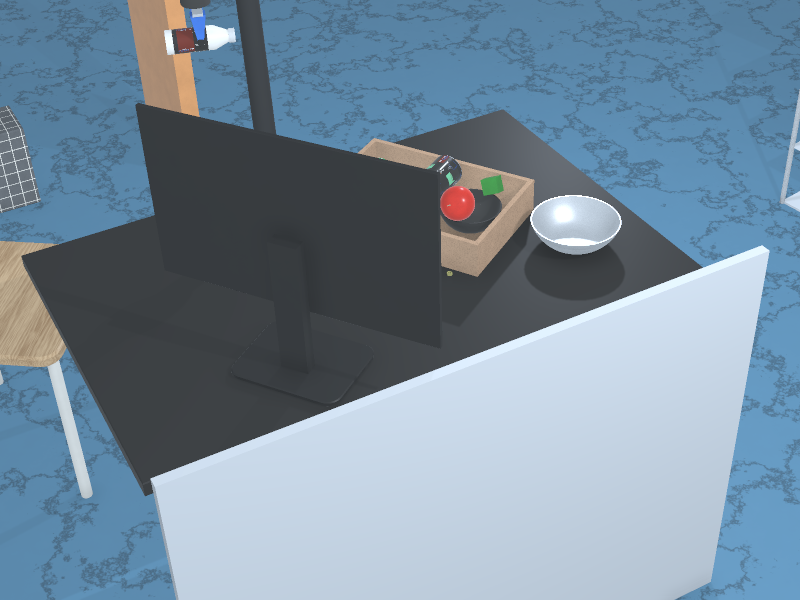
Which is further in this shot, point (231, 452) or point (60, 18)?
point (60, 18)

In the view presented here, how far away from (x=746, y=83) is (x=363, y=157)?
308.6cm

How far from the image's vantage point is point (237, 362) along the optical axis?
2.295 m

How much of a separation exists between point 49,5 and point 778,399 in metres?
3.560

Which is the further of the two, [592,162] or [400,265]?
[592,162]

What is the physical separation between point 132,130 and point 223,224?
2507mm

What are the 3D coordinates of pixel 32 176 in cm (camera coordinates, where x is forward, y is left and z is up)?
(413.7, 118.7, 39.9)

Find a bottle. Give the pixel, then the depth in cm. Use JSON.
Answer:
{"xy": [190, 40], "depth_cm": 266.0}

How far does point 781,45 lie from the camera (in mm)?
4914

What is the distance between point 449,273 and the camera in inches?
98.54

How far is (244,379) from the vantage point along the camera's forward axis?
7.428ft

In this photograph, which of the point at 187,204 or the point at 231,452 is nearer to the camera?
the point at 231,452

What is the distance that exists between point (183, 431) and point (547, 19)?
341.6cm

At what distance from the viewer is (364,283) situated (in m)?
2.111

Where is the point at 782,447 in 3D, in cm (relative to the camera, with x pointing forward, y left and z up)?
(319.8, -95.5, -36.8)

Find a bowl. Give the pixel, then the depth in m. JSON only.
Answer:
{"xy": [575, 223], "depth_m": 2.611}

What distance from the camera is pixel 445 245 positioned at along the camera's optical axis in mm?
2489

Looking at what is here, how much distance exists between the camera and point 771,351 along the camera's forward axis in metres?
3.490

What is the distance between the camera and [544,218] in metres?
2.595
